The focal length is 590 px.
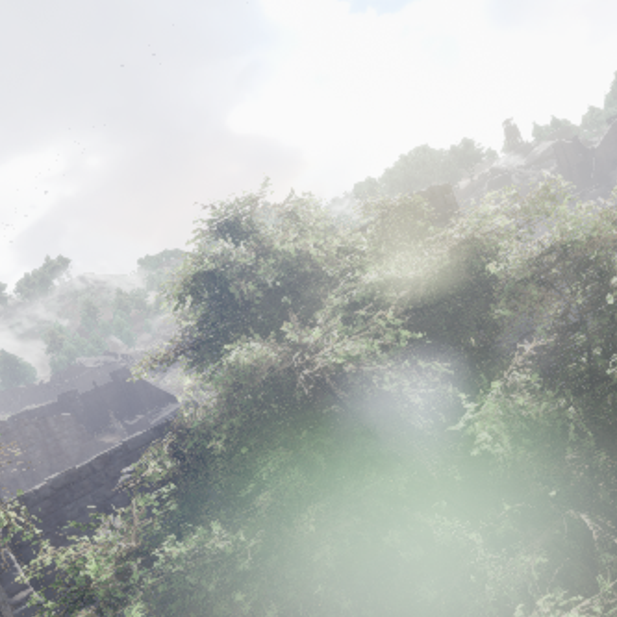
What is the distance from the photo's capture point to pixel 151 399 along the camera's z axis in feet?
186

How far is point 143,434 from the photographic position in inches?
736

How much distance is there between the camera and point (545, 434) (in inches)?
177

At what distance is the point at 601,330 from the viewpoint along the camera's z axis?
15.3 ft

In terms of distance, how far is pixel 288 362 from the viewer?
4.16 m

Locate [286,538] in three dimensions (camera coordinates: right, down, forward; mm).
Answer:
(-118, 1457, 3783)

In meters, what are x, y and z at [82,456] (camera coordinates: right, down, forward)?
(-16.02, 10.97, 46.65)

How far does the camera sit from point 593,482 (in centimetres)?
449

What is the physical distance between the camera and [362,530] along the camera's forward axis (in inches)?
147

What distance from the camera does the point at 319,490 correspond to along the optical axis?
3691 mm

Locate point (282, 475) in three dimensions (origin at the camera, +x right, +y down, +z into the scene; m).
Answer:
(-0.15, 1.12, 4.01)

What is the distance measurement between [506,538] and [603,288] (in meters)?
2.38

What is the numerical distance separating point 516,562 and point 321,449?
154 centimetres

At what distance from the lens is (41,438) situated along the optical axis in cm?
4541

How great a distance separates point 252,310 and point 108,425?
52.2m

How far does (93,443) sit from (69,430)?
76.7 inches

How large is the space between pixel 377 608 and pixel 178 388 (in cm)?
6373
